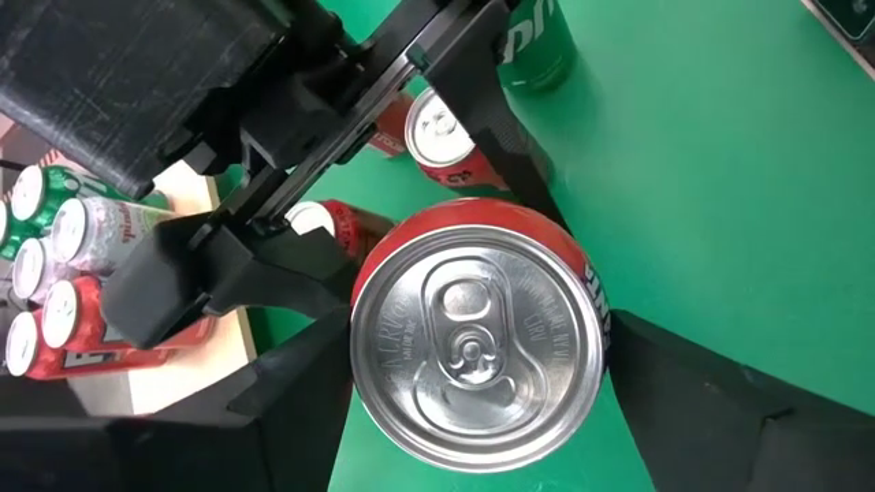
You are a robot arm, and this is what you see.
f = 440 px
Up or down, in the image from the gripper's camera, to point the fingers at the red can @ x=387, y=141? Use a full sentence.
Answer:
In the wrist camera image, pointing straight at the red can @ x=387, y=141 requires the gripper to move up.
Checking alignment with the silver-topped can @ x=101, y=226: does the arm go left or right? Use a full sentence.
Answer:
With respect to the fingers, the silver-topped can @ x=101, y=226 is located on the left.
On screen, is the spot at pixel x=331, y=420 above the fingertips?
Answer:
No.
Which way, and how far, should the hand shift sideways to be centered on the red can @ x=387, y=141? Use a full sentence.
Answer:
The left/right displacement of the red can @ x=387, y=141 relative to the tool tip is 5.8 cm left.
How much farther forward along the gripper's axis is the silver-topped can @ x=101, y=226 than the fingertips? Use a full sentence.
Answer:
The forward distance from the fingertips along the gripper's axis to the silver-topped can @ x=101, y=226 is 25.1 cm.
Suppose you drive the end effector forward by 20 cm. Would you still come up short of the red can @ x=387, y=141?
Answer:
Yes
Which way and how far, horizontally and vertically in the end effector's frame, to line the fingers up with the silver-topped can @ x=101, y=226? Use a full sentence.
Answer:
The in-plane displacement from the gripper axis to the silver-topped can @ x=101, y=226 amounts to 29.3 cm left and 5.0 cm down.
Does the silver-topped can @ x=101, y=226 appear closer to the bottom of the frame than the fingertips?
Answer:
No.
